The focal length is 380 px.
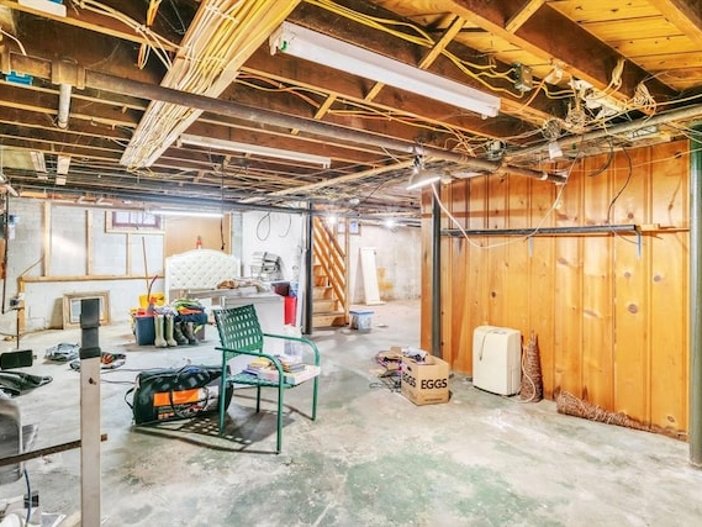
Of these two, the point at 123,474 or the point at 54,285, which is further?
the point at 54,285

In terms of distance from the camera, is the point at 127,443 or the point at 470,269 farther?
the point at 470,269

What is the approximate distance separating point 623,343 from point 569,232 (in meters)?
1.02

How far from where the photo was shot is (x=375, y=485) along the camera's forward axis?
224 cm

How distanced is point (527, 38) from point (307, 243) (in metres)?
4.92

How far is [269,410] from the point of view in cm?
330

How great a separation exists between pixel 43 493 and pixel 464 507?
2.32 meters

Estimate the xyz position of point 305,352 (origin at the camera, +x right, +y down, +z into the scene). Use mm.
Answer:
(-648, 1252, 5310)

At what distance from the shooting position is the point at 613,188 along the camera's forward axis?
3226mm

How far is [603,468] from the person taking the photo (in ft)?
8.17

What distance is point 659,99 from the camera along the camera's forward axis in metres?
2.32

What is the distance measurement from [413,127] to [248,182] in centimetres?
242

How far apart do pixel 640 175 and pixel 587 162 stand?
1.40ft

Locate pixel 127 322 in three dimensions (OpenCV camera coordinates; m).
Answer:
(-4.21, 1.12, 6.99)

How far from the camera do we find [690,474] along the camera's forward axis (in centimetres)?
243

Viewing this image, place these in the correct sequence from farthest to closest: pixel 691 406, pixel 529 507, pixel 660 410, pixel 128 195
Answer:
pixel 128 195 → pixel 660 410 → pixel 691 406 → pixel 529 507

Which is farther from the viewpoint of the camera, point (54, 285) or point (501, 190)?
point (54, 285)

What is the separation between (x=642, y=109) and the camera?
2225 mm

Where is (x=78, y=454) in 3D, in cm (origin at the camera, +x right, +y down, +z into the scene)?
(-183, 128, 248)

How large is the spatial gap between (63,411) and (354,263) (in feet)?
24.4

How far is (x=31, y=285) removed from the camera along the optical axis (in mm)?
6186

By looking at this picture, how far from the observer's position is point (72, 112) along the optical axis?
7.54 feet

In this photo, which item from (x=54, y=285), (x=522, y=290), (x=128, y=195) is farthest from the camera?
(x=54, y=285)
